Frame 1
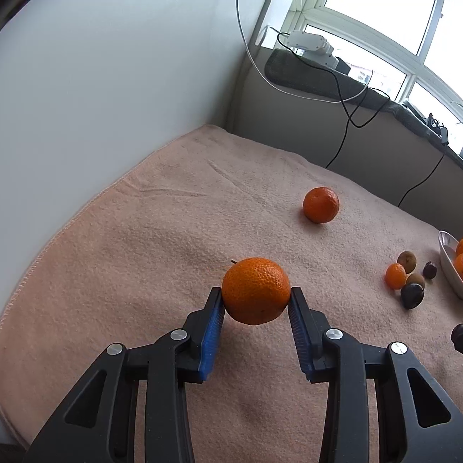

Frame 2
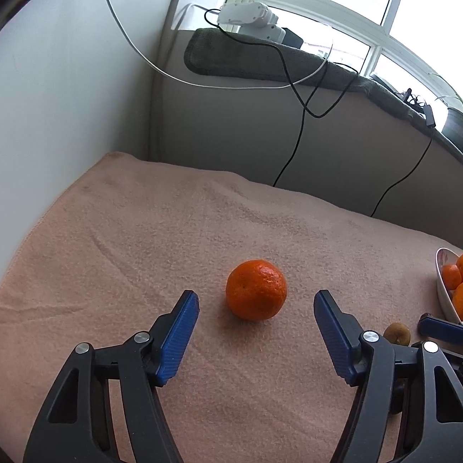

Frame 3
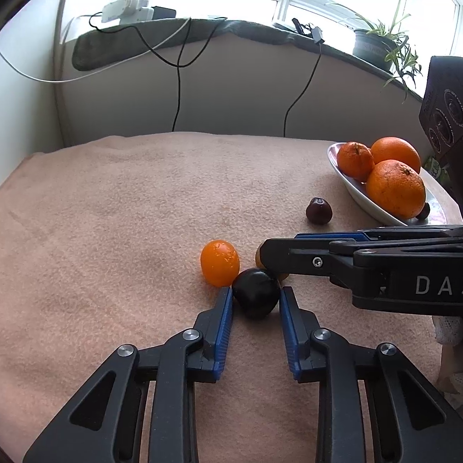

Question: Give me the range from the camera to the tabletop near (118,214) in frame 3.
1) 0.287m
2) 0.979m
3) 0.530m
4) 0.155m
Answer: 4

